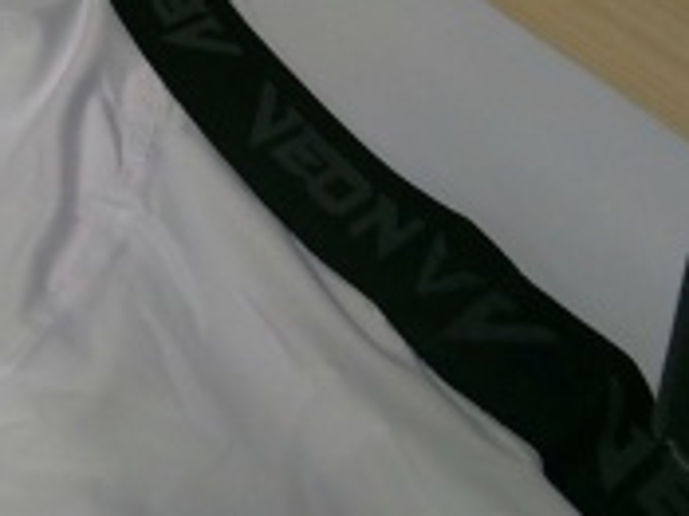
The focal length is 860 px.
Which one is more distant from the lens: point (155, 13) or point (108, 352)? -> point (155, 13)
Could you estimate how far point (643, 376) is from the camera? -> about 219 millimetres
Point (561, 415) or point (332, 57): which one is farther away from the camera? -> point (332, 57)
Distance of point (112, 57) from the lens? -> about 261 millimetres
